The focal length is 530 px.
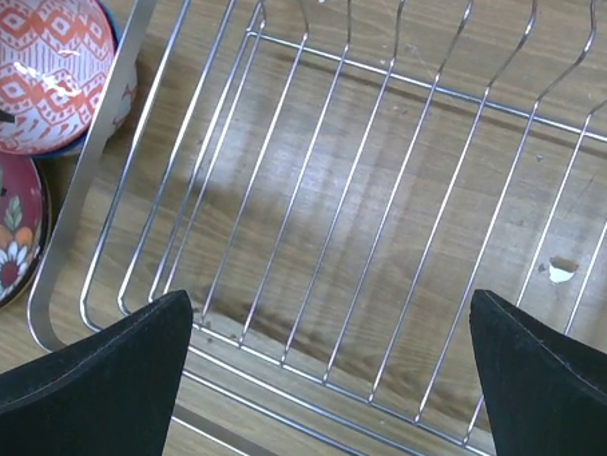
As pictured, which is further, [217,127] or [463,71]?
[217,127]

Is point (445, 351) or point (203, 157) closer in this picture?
point (445, 351)

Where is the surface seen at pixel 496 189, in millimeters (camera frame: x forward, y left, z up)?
(323, -122, 25)

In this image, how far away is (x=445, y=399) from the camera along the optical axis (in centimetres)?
32.3

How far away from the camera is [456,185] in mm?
331

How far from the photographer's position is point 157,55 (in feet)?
1.322

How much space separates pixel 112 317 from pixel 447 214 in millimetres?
252

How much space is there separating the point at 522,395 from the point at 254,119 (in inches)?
11.99

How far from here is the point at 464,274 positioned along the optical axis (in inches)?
12.80

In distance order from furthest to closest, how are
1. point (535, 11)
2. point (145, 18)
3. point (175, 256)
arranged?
point (175, 256), point (535, 11), point (145, 18)

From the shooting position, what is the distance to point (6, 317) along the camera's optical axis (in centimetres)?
42.4

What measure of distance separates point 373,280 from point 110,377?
9.91 inches

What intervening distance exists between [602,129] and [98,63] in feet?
1.118

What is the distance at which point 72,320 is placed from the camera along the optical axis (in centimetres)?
40.7

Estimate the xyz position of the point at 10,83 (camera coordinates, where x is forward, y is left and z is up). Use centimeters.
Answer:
(38.6, 20.5, 10.1)

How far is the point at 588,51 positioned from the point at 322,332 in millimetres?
247

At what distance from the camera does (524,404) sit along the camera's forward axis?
10.1cm

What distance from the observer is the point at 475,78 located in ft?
1.092

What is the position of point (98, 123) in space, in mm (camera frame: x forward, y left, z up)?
(278, 104, 53)

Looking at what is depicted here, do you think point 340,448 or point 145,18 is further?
point 340,448

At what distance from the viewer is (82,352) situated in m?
0.104

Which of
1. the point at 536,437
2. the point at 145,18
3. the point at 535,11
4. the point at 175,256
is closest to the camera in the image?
the point at 536,437
